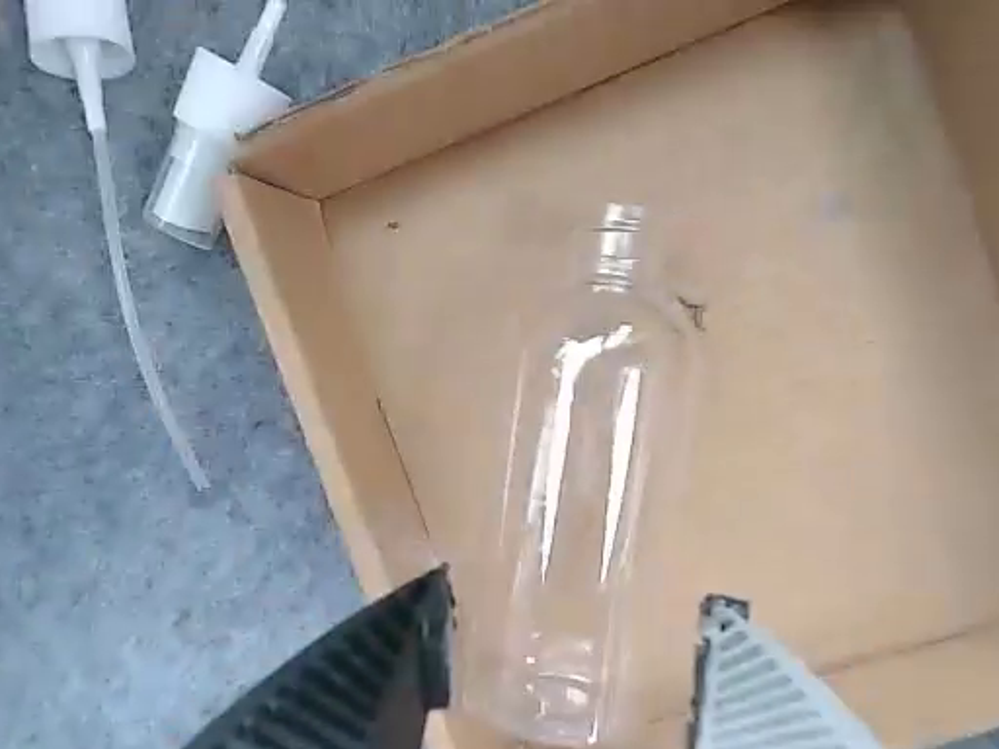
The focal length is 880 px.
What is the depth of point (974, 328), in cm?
19.1
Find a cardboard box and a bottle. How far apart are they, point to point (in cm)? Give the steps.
Cardboard box: at (869, 174), depth ≈ 19.0 cm
Bottle: at (603, 365), depth ≈ 20.4 cm
Gap in the image plane ≈ 6.7 cm
Depth gap = 20.4 − 19.0 = 1.4 cm
Total distance = √(gap in the image plane² + depth gap²) = √(6.7² + 1.4²) = 6.8 cm
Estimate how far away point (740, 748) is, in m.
0.09
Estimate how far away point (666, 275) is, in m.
0.20
